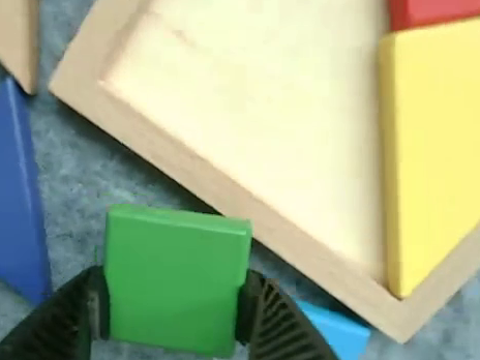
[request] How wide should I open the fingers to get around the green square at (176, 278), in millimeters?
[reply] 34 mm
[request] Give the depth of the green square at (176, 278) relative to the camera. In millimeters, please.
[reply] 115 mm
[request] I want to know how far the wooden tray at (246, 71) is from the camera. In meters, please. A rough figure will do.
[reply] 0.12 m
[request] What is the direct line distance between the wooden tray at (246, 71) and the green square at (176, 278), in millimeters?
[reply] 56 mm
